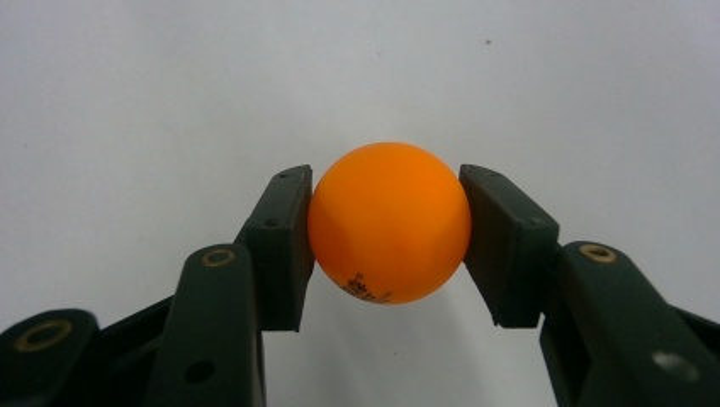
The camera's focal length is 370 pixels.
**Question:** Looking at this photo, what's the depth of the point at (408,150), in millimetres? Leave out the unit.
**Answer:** 97

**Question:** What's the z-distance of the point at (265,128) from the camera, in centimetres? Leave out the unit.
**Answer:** 17.6

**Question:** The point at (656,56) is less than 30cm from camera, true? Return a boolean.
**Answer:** true

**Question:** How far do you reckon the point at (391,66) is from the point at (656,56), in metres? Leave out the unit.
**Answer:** 0.118

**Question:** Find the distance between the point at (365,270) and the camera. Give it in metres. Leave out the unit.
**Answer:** 0.088

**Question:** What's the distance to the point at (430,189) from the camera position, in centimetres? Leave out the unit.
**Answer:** 8.9

